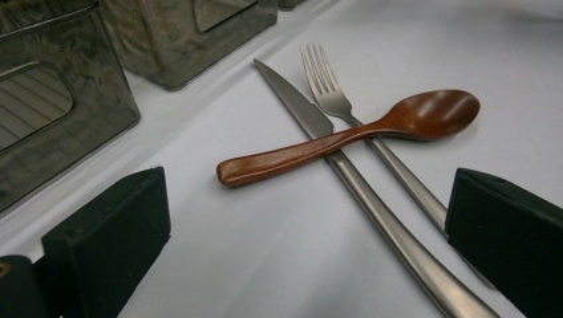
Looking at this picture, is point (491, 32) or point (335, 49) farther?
point (491, 32)

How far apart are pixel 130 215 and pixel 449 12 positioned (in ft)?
1.290

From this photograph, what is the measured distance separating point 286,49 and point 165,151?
5.91 inches

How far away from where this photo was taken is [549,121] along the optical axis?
0.700 feet

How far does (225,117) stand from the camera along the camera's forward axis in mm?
205

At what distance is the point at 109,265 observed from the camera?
0.061m

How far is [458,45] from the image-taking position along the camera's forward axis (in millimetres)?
282

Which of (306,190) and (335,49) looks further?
(335,49)

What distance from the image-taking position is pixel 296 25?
0.298 meters

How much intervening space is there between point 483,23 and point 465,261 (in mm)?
298

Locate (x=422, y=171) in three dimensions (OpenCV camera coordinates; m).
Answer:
(0.088, 0.008, 0.179)

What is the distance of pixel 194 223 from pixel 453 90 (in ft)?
0.618

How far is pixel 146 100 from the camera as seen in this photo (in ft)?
0.706

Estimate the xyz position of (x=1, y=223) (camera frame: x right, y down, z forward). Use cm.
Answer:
(-14.4, 3.3, 14.8)

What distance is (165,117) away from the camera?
0.203m

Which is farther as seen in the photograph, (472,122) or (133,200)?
(472,122)

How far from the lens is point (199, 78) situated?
0.233m

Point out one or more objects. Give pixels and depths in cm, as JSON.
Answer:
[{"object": "wooden spoon", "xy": [345, 135], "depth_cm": 18.0}, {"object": "steel fork", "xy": [372, 143], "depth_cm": 18.6}, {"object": "steel knife", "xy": [345, 164], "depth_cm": 17.3}]
